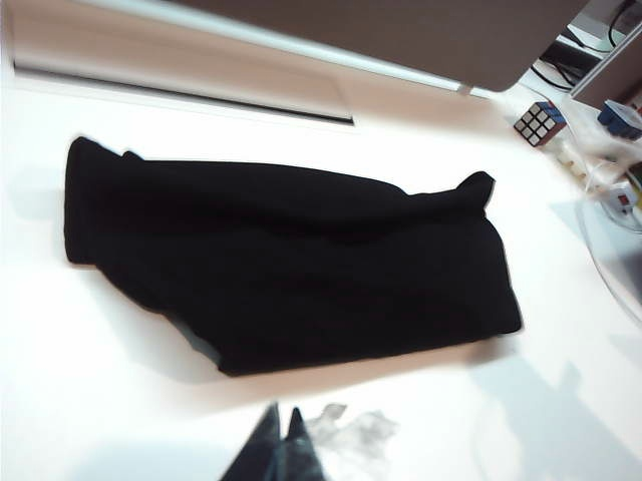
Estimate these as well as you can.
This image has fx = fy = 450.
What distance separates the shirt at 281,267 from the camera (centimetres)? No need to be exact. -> Looks like 36 centimetres.
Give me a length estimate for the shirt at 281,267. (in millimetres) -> Approximately 426 millimetres.
